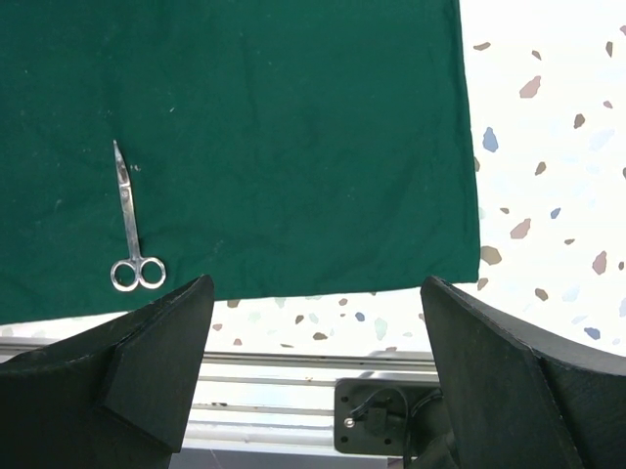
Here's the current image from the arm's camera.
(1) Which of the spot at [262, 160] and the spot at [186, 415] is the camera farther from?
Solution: spot at [262, 160]
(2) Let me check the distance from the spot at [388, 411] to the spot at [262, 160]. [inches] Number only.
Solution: 10.1
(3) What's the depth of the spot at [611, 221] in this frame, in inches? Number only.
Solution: 12.8
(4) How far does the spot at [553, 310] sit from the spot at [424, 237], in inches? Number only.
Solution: 5.2
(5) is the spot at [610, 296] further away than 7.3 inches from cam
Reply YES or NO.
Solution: YES
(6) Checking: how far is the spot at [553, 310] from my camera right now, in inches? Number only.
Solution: 13.3
